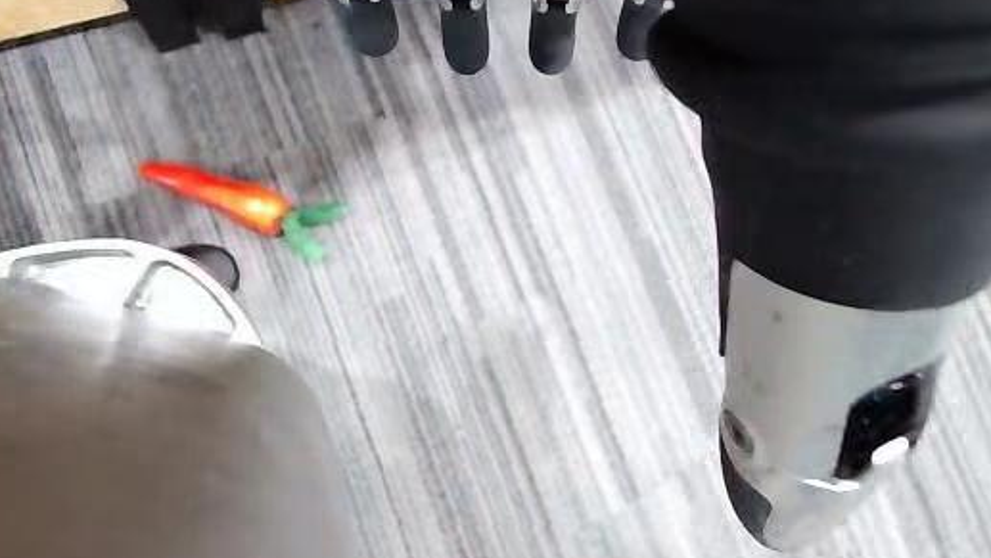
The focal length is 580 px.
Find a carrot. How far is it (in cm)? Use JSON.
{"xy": [257, 206], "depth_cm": 59.1}
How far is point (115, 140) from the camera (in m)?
0.59
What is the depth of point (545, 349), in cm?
65.7
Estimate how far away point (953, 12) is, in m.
0.05
